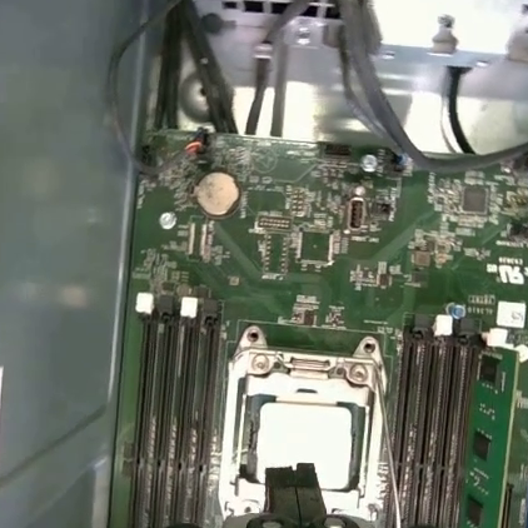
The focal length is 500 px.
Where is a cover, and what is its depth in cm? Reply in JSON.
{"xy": [304, 368], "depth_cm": 23.4}
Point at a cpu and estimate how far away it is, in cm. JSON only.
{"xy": [304, 437], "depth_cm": 23.1}
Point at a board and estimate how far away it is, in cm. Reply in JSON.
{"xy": [304, 244], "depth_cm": 23.9}
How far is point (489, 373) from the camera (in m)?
0.218
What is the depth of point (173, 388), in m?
0.240
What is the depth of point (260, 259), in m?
0.240
